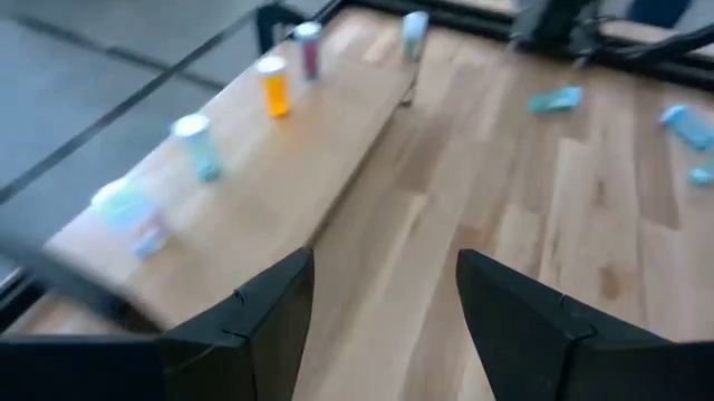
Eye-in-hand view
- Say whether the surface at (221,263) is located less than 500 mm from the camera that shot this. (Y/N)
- Y
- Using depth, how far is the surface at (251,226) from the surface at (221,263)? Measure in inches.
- about 1.6 in
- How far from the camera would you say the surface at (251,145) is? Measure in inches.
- about 14.7 in
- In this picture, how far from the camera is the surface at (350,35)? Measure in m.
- about 0.608 m
